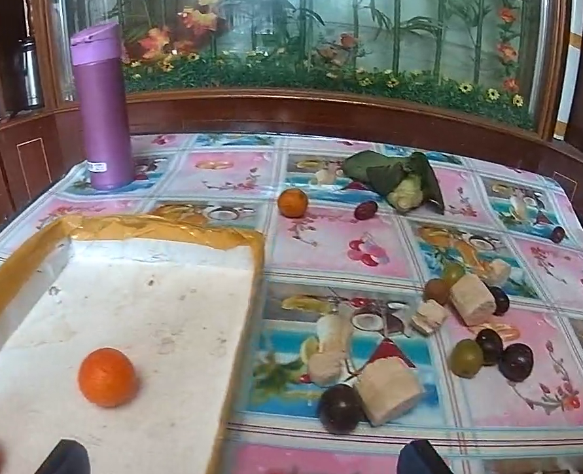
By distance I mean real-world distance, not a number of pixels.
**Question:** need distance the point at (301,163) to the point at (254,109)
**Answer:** It's about 81.2 centimetres.

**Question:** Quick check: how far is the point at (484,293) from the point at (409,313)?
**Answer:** The distance is about 6.3 centimetres.

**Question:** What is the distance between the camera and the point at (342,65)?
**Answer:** The camera is 128.0 centimetres from the point at (342,65).

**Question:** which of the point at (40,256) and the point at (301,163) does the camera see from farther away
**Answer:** The point at (301,163).

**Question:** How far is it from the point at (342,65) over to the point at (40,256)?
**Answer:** ~122.3 centimetres

